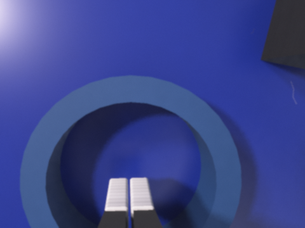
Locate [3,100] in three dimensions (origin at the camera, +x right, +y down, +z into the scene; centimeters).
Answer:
(-7.6, -0.7, 12.4)

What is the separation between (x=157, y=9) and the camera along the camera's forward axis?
12.5 centimetres

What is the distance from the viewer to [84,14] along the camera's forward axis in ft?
0.401

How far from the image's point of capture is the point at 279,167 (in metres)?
0.143

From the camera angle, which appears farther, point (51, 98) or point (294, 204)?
point (294, 204)

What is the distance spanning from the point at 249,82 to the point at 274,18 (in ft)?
0.107

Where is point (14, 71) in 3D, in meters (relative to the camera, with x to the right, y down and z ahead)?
(-0.069, -0.022, 0.123)

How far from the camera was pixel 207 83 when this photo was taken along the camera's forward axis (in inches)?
5.24

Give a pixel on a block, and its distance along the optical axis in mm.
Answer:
[302,34], 105 mm

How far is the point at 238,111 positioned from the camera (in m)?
0.137

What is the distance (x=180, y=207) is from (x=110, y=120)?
0.062 meters

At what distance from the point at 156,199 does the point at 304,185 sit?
82 millimetres

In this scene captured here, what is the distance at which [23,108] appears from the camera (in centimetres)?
12.6

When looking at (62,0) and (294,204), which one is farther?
(294,204)

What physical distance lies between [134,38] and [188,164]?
0.237 ft

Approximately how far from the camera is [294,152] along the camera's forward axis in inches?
5.63

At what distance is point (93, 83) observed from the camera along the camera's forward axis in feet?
0.341
